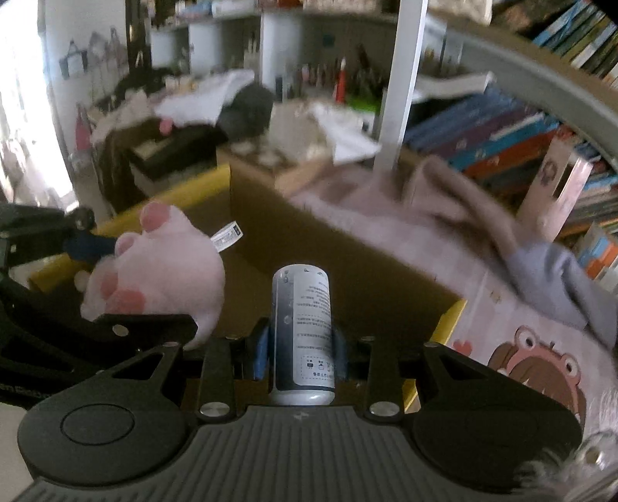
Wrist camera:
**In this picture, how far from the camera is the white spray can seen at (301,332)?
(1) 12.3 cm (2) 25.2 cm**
(1) 12.3 cm

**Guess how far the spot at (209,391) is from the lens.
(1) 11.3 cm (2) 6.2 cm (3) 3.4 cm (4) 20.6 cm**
(2) 6.2 cm

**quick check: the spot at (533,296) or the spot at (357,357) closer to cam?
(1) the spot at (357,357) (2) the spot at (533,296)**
(1) the spot at (357,357)

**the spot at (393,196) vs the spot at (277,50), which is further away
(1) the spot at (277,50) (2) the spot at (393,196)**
(1) the spot at (277,50)

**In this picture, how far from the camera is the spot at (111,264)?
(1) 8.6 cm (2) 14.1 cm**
(2) 14.1 cm

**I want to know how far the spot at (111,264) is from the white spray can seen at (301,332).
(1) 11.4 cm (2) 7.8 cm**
(1) 11.4 cm

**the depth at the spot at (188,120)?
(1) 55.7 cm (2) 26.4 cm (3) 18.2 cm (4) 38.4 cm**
(1) 55.7 cm

